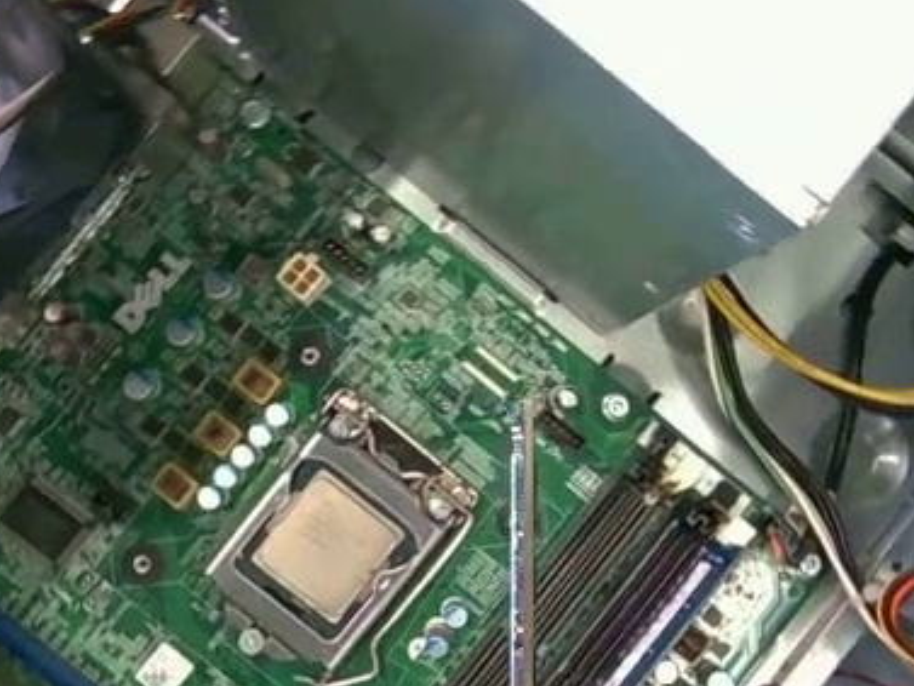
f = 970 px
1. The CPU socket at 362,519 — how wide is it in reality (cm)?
~4.9 cm.
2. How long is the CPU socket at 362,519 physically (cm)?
~6.9 cm.
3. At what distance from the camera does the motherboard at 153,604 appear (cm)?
~26.9 cm.
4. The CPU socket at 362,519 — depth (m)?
~0.267 m.
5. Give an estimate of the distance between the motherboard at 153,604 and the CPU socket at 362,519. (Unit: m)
~0.064 m.
